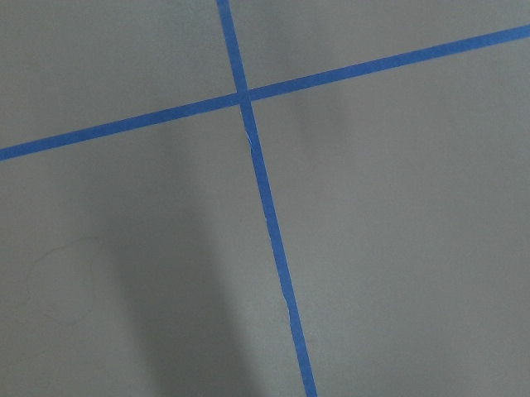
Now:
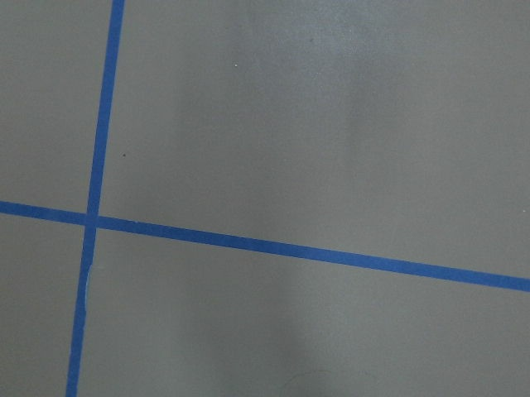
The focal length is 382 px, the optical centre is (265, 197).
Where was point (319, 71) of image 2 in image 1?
out of view
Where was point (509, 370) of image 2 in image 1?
[208, 189]
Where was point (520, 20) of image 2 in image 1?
out of view
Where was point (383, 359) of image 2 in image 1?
[102, 221]
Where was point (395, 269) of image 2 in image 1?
[78, 140]
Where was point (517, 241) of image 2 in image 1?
[166, 77]
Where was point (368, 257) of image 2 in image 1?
[52, 139]
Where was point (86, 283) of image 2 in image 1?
out of view
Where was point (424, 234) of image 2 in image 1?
[89, 101]
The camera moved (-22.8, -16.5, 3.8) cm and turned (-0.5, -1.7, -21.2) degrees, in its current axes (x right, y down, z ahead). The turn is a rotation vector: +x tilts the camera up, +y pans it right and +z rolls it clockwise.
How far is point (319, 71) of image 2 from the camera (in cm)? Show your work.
Same point in image 1: out of view, so can't triangulate
Estimated depth ≈ 29.7 cm
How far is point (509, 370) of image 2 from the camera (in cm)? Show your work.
Same point in image 1: (208, 189)
Lens distortion: small
With the camera's turn undone = (208, 189) rotated by (0.5, 1.7, 21.2) degrees = (227, 168)
Shift in x = 227 - 509 = -282 px
Pixels from centre = 227 - 265 = -38 px
Depth = (focal length × move right - pixels from centre × move ahead) / shift = (382 × (-22.8) - (-38) × 3.8) / (-282) = (-8709.6 - (-144.4)) / (-282) = -8565.2 / (-282) = 30.4 cm
